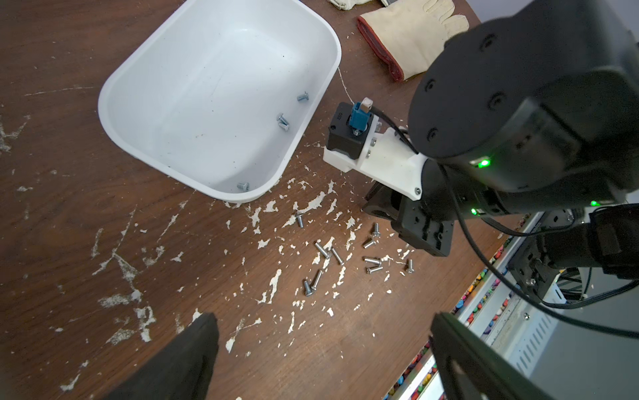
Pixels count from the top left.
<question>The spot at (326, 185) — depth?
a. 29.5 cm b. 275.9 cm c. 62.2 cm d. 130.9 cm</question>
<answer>a.</answer>
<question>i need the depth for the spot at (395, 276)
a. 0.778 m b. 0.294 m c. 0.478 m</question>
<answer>b.</answer>
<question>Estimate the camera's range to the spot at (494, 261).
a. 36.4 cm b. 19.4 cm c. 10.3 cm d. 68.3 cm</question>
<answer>a.</answer>
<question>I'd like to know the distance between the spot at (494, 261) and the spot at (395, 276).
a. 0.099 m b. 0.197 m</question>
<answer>b.</answer>
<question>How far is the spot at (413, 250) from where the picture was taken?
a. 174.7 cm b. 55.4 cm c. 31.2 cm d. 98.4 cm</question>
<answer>c.</answer>
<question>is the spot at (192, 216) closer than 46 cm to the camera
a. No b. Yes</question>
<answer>b.</answer>
